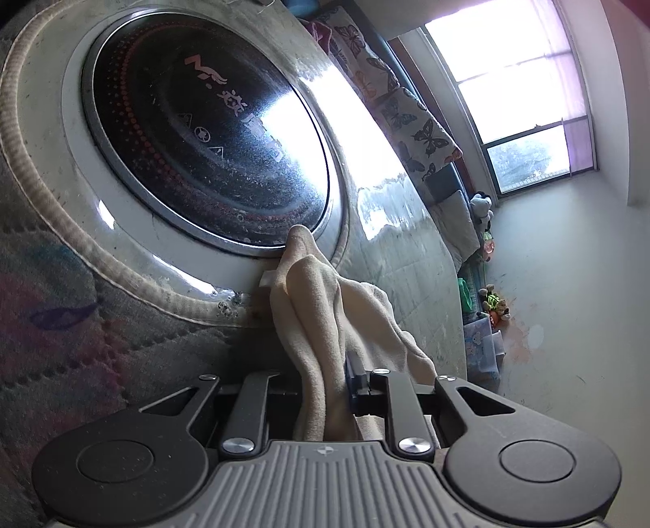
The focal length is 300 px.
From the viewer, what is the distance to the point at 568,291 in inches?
74.25

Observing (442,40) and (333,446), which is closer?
(333,446)

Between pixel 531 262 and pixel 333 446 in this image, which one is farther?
pixel 531 262

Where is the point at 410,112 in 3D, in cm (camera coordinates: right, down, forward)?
(49.8, -103.8, 154.5)

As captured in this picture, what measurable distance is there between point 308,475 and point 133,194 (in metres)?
0.134

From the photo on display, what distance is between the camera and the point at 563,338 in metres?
1.739

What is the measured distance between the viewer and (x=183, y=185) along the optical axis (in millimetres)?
141

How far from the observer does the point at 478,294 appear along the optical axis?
2.252m

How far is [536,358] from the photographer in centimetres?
181.4

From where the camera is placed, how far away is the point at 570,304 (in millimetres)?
1825

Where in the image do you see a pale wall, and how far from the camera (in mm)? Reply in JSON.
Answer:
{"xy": [569, 284], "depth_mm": 1904}

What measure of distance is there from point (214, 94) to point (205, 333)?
0.546 feet

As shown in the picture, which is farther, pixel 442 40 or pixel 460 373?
pixel 442 40

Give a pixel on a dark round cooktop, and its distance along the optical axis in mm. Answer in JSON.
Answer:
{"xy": [211, 138], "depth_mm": 165}

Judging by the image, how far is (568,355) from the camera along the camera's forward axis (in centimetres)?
164.9

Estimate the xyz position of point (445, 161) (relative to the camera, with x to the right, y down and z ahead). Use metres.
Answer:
(0.790, -0.826, 1.776)

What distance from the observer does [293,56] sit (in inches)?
11.63

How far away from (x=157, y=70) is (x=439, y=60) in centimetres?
263.5

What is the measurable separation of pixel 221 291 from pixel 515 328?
8.168ft
